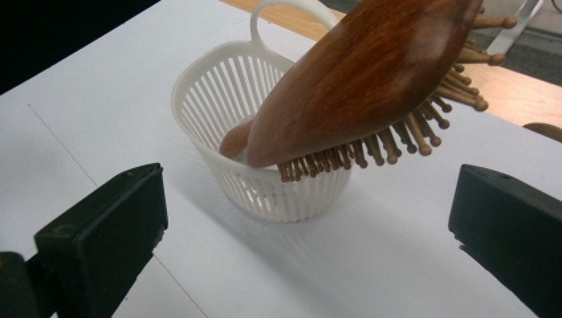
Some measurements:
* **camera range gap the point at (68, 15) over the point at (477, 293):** 73.4 centimeters
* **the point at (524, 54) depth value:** 117.3 centimeters
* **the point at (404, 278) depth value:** 20.9 centimeters
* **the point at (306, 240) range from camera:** 23.2 centimeters
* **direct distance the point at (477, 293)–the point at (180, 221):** 23.5 centimeters
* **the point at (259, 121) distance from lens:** 15.1 centimeters
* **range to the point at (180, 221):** 25.4 centimeters
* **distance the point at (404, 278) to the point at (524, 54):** 142.1 centimeters
